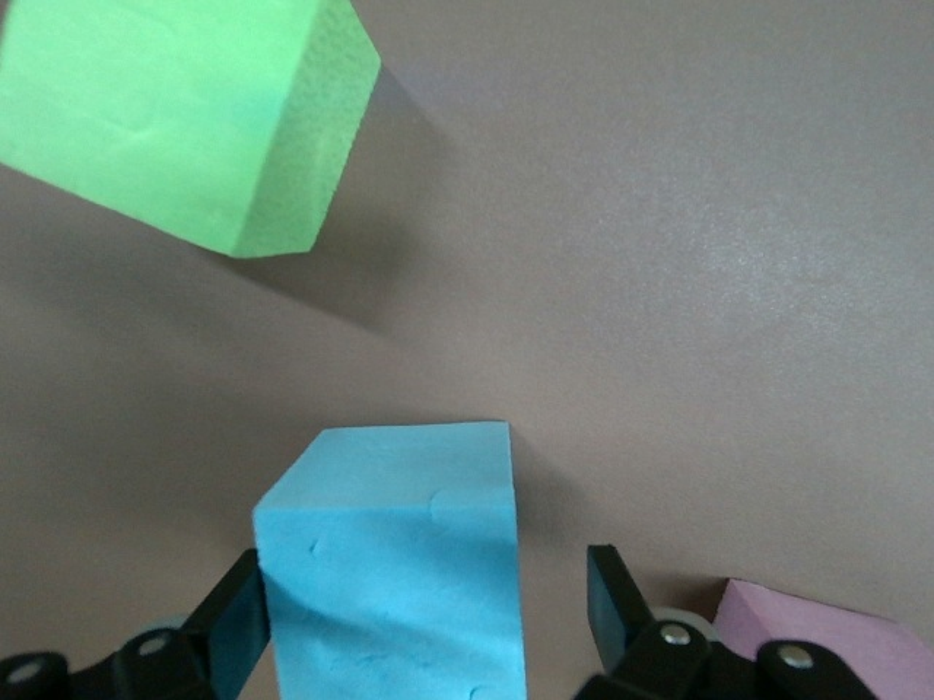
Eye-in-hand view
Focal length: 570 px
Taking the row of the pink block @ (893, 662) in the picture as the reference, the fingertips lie above it.
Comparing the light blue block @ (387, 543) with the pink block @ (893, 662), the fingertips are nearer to the light blue block.
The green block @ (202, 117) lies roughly 12.6 centimetres from the fingertips.
